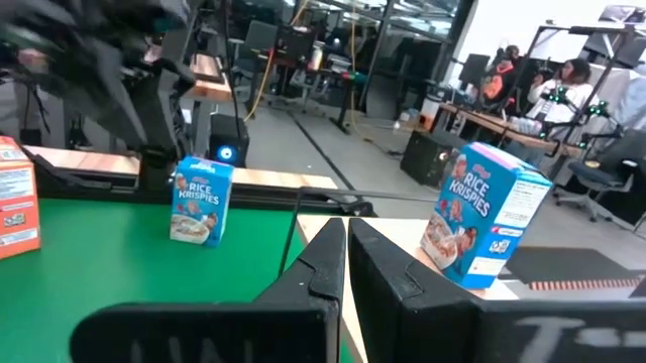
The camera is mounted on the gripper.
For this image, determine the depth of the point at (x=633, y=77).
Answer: 3.40 m
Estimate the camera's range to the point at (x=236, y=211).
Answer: 0.60 m
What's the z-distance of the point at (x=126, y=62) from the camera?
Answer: 0.29 m
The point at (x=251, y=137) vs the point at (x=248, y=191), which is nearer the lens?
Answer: the point at (x=248, y=191)
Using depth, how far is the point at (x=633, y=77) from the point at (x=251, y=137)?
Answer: 4.06 m
